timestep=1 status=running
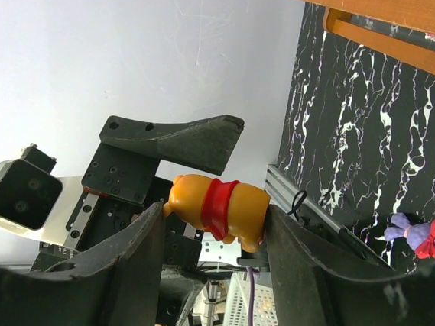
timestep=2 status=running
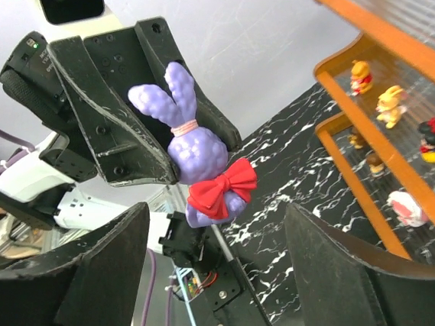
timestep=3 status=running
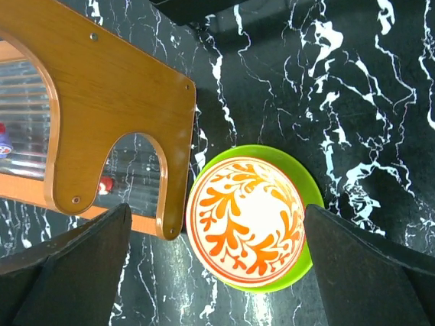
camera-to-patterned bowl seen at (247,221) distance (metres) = 0.31
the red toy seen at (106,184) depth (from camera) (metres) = 0.38
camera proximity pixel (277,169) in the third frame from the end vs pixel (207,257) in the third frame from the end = pixel (207,257) in the third frame from the end
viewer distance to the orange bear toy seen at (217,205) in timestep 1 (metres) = 0.13
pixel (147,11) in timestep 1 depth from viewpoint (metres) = 0.63
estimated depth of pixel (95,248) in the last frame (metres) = 0.10
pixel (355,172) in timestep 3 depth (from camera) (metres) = 0.28
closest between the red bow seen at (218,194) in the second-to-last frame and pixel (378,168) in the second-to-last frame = red bow seen at (218,194) in the second-to-last frame
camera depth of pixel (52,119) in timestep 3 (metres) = 0.21
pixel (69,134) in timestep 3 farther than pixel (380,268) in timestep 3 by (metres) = 0.14
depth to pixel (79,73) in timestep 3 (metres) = 0.22
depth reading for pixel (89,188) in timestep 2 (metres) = 0.78
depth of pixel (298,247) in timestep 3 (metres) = 0.25
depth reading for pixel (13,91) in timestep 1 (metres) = 0.63
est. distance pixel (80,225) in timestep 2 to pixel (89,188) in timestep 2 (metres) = 0.29
